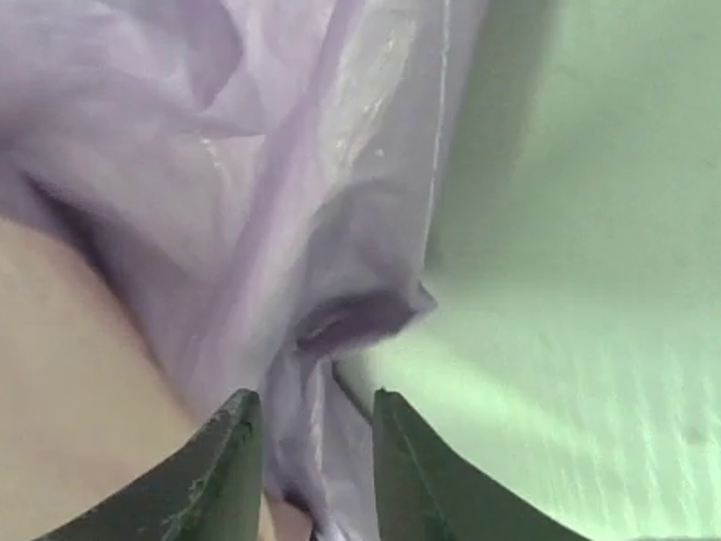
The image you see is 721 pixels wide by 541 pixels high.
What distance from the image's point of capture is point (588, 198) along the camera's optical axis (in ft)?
0.397

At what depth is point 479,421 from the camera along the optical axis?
170 mm

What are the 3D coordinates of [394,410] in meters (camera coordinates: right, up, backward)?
(0.006, -0.024, -0.128)

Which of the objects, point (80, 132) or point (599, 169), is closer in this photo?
point (599, 169)

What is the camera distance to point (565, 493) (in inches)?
6.41

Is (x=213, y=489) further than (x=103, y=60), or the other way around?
(x=103, y=60)

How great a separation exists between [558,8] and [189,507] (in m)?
0.081

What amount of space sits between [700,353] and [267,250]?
7.8cm

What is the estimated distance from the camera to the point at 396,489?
0.102 meters

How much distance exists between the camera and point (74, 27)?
14.8cm

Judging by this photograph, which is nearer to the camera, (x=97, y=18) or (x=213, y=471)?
(x=213, y=471)

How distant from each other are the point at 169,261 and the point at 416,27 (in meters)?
0.091

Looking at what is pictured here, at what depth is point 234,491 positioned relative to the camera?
0.099 meters

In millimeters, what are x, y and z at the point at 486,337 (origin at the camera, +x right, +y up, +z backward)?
(25, -14, -155)

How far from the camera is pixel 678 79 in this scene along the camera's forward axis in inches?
4.03

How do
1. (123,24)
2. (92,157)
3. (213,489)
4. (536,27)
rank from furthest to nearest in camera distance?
1. (92,157)
2. (123,24)
3. (536,27)
4. (213,489)

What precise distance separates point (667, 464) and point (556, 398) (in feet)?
0.076

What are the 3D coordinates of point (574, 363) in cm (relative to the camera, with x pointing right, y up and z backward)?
(3.9, -1.7, -14.2)

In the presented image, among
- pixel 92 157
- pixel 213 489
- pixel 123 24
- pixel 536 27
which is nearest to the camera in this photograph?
pixel 213 489

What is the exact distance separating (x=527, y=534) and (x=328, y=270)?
81 millimetres

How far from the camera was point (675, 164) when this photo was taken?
0.108 metres

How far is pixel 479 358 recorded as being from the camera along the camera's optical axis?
6.30 inches

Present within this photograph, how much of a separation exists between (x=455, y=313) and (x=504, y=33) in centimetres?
6.0
